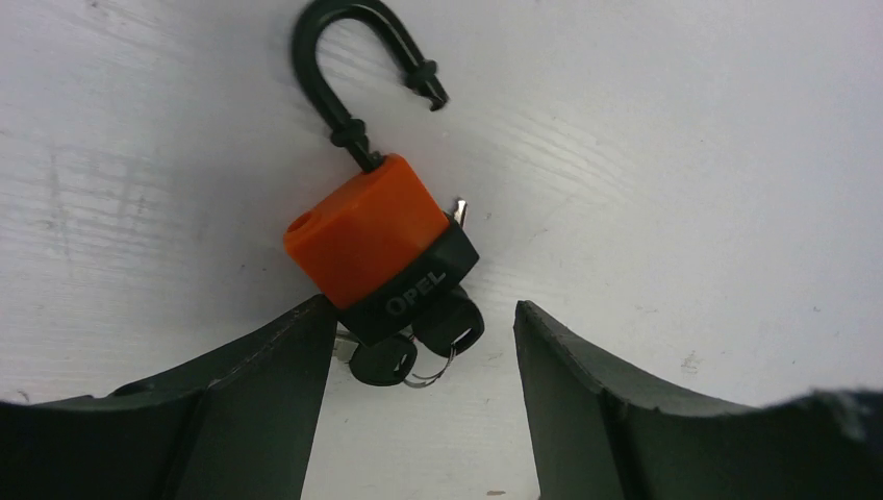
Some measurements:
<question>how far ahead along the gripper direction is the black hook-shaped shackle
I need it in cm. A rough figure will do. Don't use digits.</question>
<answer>Three centimetres.</answer>
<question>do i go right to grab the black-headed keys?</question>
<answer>No.</answer>
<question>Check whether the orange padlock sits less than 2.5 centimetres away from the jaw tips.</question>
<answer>No.</answer>
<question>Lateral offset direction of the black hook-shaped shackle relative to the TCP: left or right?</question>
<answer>Left.</answer>
